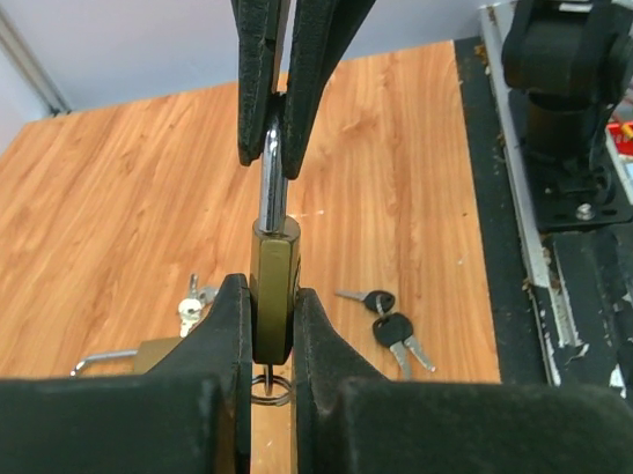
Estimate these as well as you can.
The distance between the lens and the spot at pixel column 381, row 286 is 42.7 cm.
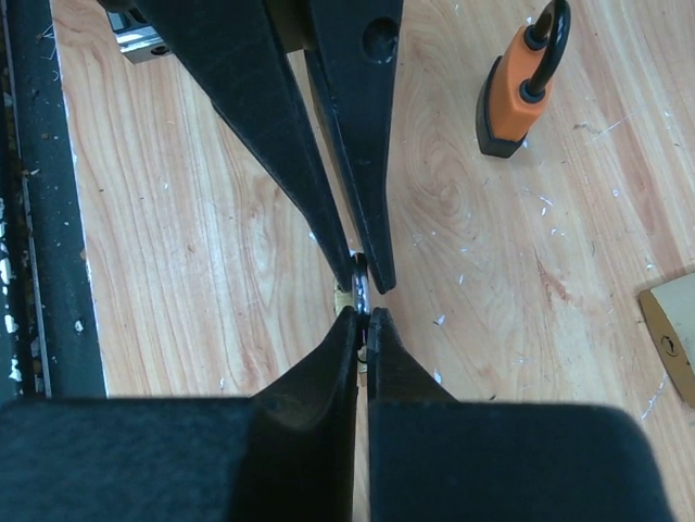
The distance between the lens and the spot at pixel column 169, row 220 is 21.7 cm.
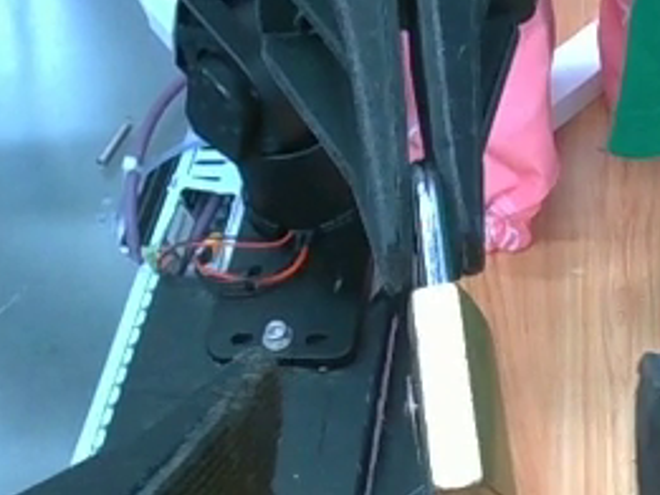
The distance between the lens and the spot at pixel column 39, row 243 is 58.9 cm.
